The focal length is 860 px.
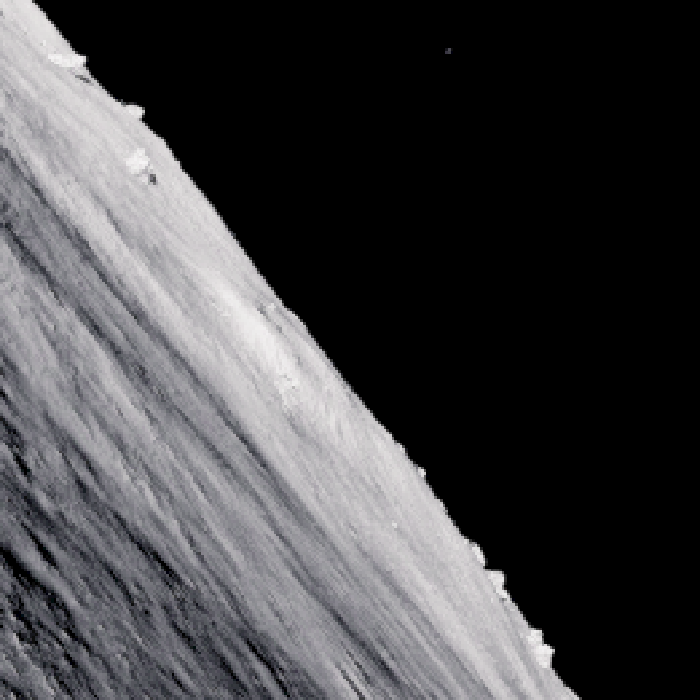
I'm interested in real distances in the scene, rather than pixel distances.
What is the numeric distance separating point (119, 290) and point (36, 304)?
21.2 m

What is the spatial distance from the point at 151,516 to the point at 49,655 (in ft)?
27.5

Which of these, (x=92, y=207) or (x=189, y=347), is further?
(x=92, y=207)

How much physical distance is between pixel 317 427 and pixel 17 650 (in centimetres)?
6189

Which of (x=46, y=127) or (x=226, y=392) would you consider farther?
(x=46, y=127)

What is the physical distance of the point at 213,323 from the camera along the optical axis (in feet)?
208

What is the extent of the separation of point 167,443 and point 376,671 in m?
9.99

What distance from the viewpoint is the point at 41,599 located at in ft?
25.8

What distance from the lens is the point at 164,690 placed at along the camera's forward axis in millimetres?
8989

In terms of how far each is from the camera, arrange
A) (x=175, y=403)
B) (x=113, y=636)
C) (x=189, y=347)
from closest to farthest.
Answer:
(x=113, y=636)
(x=175, y=403)
(x=189, y=347)

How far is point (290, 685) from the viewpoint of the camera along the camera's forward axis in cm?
1512

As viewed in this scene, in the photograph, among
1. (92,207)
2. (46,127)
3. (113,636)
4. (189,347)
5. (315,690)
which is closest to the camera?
(113,636)

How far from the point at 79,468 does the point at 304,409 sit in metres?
54.9

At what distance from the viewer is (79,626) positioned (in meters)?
8.20

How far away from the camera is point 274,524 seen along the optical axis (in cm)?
3001

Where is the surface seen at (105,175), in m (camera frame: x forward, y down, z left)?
(71.28, -14.79, 21.10)

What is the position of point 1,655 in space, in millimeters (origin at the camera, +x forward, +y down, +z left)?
(6223, 2400, 2747)

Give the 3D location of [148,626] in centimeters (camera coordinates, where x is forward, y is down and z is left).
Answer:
(1037, 349, 258)

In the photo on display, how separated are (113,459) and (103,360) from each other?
7.54m

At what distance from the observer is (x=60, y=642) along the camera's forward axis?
294 inches

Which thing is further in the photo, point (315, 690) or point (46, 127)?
point (46, 127)

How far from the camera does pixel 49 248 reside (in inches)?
1170

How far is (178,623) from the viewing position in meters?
11.8
